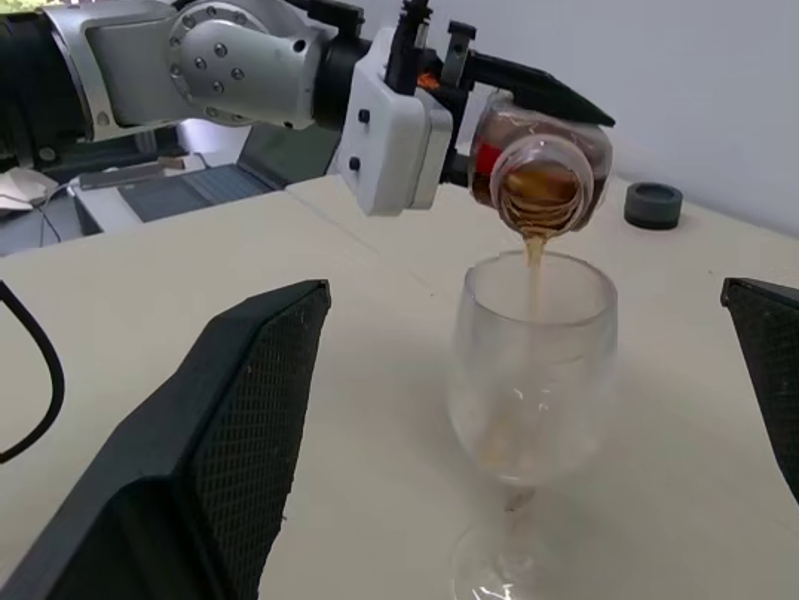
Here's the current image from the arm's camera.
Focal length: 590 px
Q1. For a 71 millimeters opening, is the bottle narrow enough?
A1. Yes

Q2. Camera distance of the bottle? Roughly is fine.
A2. Around 221 millimeters.

